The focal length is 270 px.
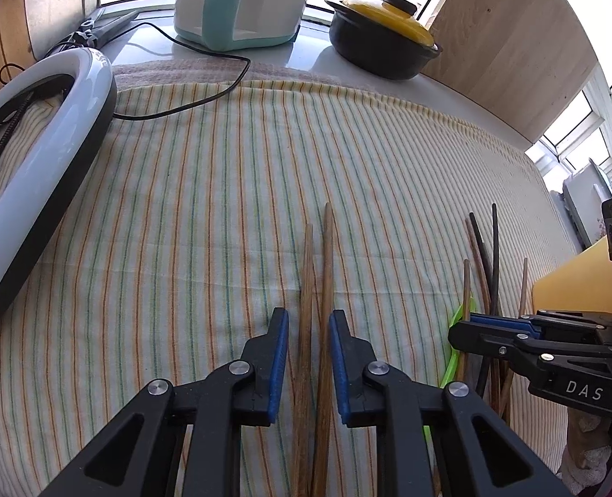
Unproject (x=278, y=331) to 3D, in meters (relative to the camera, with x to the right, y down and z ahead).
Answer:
(-0.011, 0.034, 0.106)

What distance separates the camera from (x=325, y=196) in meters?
0.17

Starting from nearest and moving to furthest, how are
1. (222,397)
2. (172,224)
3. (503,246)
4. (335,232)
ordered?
(222,397) < (172,224) < (335,232) < (503,246)

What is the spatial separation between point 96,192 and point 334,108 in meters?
0.21

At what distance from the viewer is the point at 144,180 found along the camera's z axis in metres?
0.14

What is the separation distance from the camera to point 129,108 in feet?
0.49

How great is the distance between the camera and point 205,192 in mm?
146

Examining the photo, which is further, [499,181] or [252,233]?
[499,181]

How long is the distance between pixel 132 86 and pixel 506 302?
39.2 centimetres

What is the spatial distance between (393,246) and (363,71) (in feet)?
0.89

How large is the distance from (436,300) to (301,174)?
0.13m

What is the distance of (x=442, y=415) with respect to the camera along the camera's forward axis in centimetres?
6.6

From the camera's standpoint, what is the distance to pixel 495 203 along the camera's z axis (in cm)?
25.5

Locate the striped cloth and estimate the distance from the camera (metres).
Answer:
(228, 202), 0.148 metres

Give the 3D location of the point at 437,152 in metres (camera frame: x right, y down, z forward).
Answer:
(0.142, -0.105, 0.252)

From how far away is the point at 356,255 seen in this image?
0.16 meters

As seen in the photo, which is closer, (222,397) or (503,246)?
(222,397)

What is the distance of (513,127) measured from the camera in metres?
0.51
